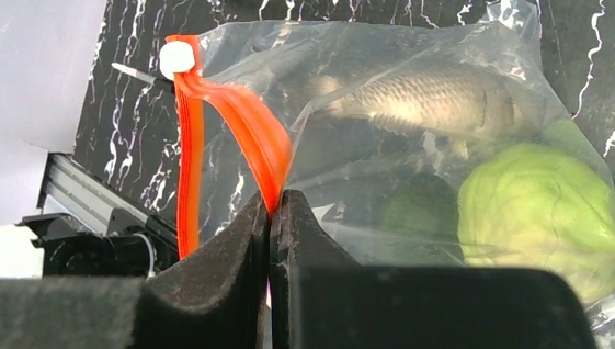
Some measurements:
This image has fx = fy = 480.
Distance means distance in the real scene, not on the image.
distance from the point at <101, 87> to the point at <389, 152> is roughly 50.3cm
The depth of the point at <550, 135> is 32.9cm.
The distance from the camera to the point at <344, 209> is 40.5cm.
